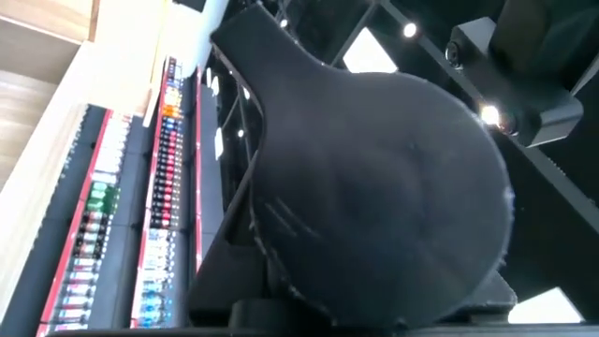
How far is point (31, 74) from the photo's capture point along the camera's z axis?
0.81 meters

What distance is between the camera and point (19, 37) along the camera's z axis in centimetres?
74.5

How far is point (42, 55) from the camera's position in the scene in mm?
785

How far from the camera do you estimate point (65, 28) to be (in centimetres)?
77.1

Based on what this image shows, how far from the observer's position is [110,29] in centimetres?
80.6

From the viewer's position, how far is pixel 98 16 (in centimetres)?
77.9

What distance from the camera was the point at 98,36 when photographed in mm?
808

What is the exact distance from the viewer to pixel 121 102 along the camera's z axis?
3.138 ft
